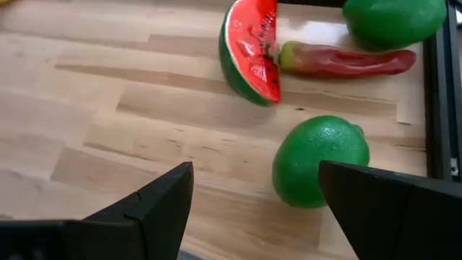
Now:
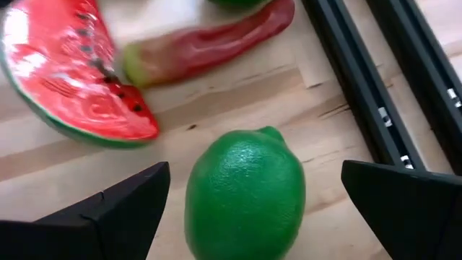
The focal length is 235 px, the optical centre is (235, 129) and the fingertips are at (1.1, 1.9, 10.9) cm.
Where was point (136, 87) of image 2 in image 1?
[279, 69]
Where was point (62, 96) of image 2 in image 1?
[241, 54]
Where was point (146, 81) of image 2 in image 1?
[289, 67]
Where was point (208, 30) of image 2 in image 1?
[344, 52]
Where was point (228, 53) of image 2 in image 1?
[351, 72]
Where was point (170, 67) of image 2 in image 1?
[308, 64]
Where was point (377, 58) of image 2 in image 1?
out of view
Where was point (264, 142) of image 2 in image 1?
[350, 127]
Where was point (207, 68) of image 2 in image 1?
[331, 76]
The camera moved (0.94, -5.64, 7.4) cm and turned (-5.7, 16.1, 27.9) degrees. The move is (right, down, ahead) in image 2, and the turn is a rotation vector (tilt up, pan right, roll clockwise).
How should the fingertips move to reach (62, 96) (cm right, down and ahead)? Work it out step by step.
Same point in image 1: (241, 54)
Lens distortion: small
With the camera's turn undone = (241, 54) rotated by (5.7, -16.1, -27.9) degrees = (129, 46)
Parallax in x = 129 − 62 = 67 px
Pixels from centre = 129 − 235 = -106 px
Depth = (focal length × move right − pixels from centre × move ahead) / parallax = (235 × 0.94 − (-106) × 7.4) / 67 = (220.9 − (-784.4)) / 67 = 1005.3 / 67 = 15.0 cm
Right of the camera ≈ -11.3 cm
Down from the camera ≈ -2.1 cm
Offset = (right, down, depth) − fingertips = (-11.3, -2.1, 15.0) − (1.1, 1.9, 10.9) = (-12.4, -4.0, 4.1) cm
Would closing now pinch that exact spot? no
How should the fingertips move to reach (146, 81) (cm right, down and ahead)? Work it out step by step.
Same point in image 1: (289, 67)
Lens distortion: small
With the camera's turn undone = (289, 67) rotated by (5.7, -16.1, -27.9) degrees = (183, 40)
Parallax in y = 40 − 81 = -41 px
Pixels from centre = 40 − 129 = -89 px
Depth = (focal length × move down − pixels from centre × move ahead) / parallax = (235 × (-5.64) − (-89) × 7.4) / (-41) = (-1325.4 − (-658.6)) / (-41) = -666.8 / (-41) = 16.3 cm
Right of the camera = (x − centre x) × depth / focal length = (146 − 235) × 16.3 / 235 = -6.2 cm
Down from the camera = (y − centre y) × depth / focal length = (81 − 129) × 16.3 / 235 = -3.3 cm
Offset = (right, down, depth) − fingertips = (-6.2, -3.3, 16.3) − (1.1, 1.9, 10.9) = (-7.3, -5.2, 5.4) cm
Would closing now pinch that exact spot? no
